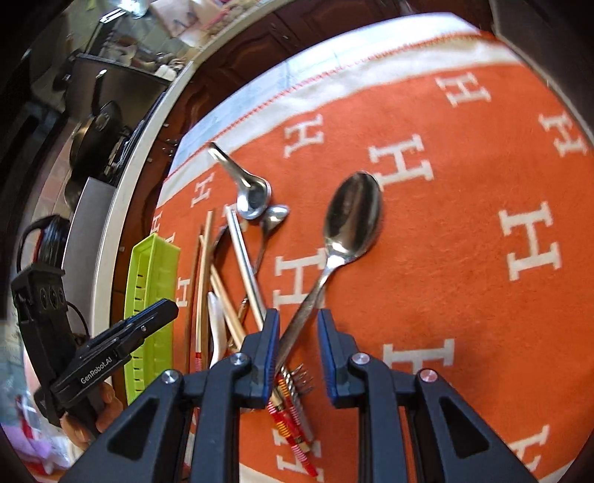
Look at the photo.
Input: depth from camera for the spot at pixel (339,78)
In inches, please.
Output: About 8.1 inches.
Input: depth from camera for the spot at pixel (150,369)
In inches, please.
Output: About 8.6 inches.
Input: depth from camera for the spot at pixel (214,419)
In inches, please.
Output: About 1.9 inches.
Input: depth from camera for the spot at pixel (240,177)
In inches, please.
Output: About 9.2 inches.
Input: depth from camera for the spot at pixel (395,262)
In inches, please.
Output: About 5.4 inches.
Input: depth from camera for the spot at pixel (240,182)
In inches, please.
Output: About 9.2 inches.
